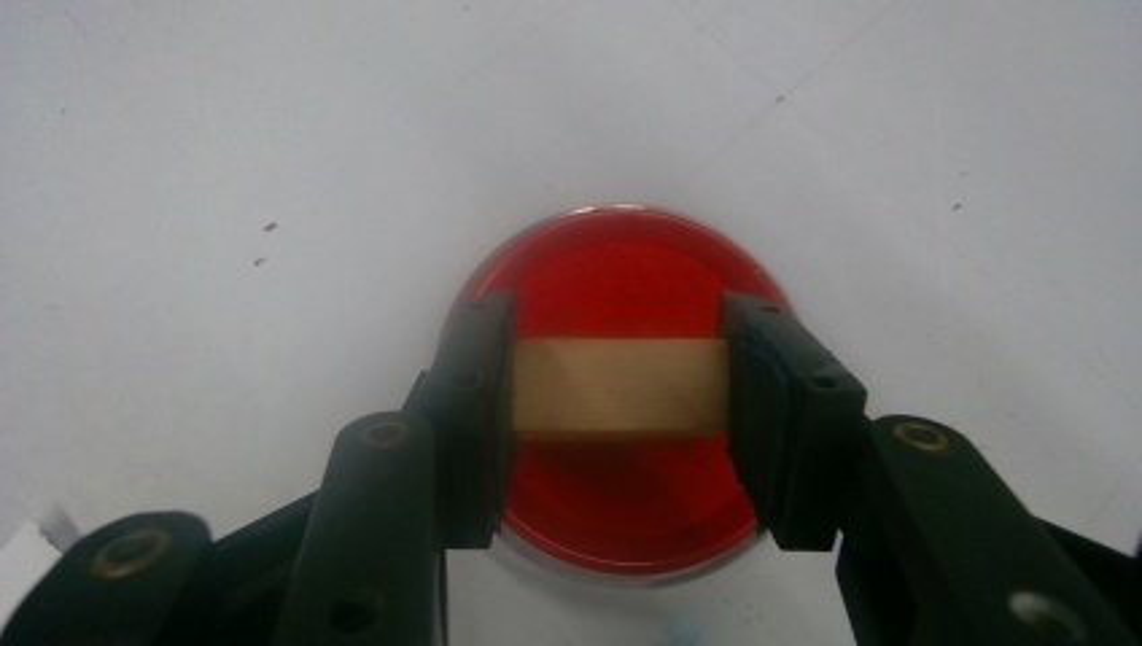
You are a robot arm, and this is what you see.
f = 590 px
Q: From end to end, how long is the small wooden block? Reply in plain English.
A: Based on the photo, the length of the small wooden block is estimated at 3.1 centimeters.
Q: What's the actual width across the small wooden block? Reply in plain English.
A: The small wooden block is roughly 1.5 centimeters across.
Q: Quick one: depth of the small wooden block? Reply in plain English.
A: Seen from the camera, the small wooden block lies at a depth of 8.6 centimeters.
